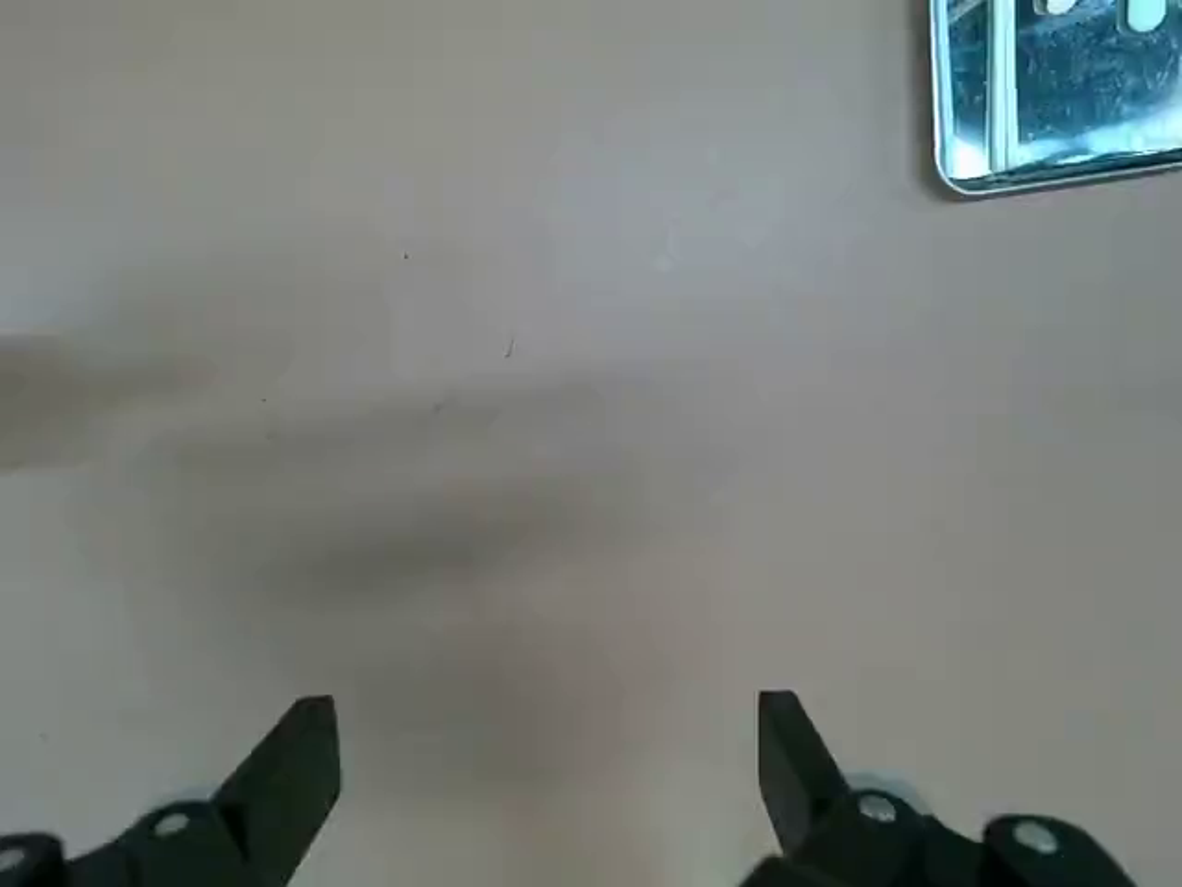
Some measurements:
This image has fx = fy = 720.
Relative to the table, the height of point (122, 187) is 0.0 centimetres.
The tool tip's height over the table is 38.8 centimetres.
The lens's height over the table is 53.0 centimetres.
